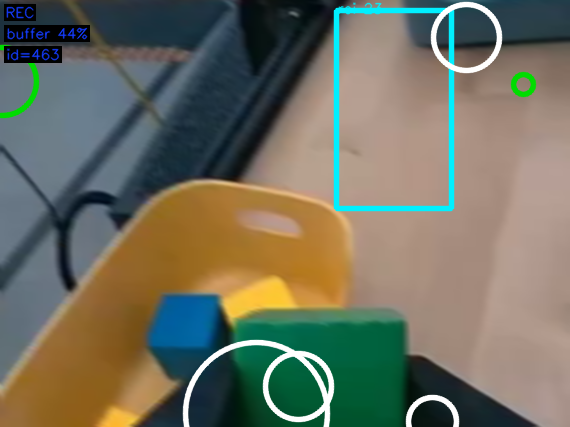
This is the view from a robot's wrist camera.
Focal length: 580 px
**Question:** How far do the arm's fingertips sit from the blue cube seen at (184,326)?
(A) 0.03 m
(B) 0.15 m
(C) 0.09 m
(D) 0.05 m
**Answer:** B

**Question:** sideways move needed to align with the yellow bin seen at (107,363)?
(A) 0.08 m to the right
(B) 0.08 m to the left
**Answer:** B

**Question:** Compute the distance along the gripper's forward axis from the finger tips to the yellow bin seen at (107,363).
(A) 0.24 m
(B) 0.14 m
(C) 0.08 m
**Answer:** B

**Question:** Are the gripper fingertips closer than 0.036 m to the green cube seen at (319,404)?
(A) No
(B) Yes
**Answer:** B

